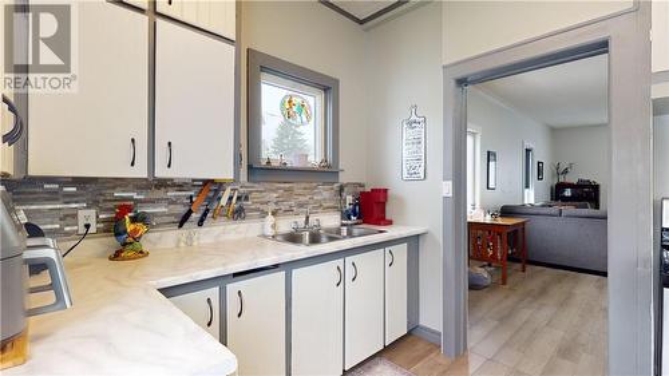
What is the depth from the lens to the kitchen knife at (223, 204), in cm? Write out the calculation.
Edges: (230, 186), (214, 219)
Real size across the line of sight ≈ 22.2 cm
Apparent size = √((230 − 214)² + (219 − 186)²) = 37 px
Focal length ≈ 310 px
Depth = focal length × real size ÷ apparent size = 310 × 22.2 ÷ 37 = 186.0 cm
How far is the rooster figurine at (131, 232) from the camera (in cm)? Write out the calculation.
Edges: (128, 203), (128, 260)
Real size across the line of sight ≈ 26.8 cm
Apparent size = 260 − 203 = 57 px
Depth = focal length × real size ÷ apparent size = 310 × 26.8 ÷ 57 = 145.8 cm
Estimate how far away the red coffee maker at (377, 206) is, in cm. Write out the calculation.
Edges: (376, 187), (376, 225)
Real size across the line of sight ≈ 32.5 cm
Apparent size = 225 − 187 = 38 px
Depth = focal length × real size ÷ apparent size = 310 × 32.5 ÷ 38 = 265.1 cm
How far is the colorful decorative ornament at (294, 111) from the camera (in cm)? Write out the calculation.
Edges: (280, 109), (311, 109)
Real size across the line of sight ≈ 25.0 cm
Apparent size = 311 − 280 = 31 px
Depth = focal length × real size ÷ apparent size = 310 × 25.0 ÷ 31 = 250.0 cm
